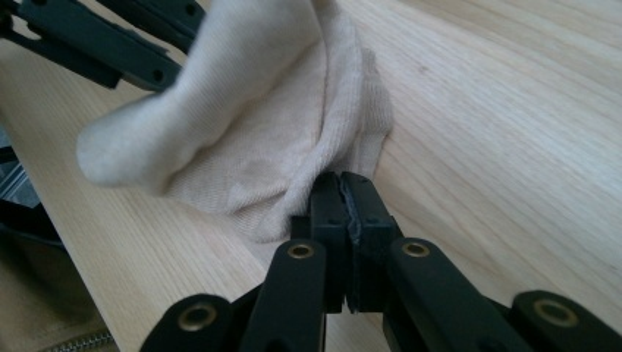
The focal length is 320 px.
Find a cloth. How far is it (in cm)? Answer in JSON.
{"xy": [270, 116], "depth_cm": 11.2}
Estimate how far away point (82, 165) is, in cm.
9.3
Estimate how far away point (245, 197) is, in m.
0.106
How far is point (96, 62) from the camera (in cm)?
8.0
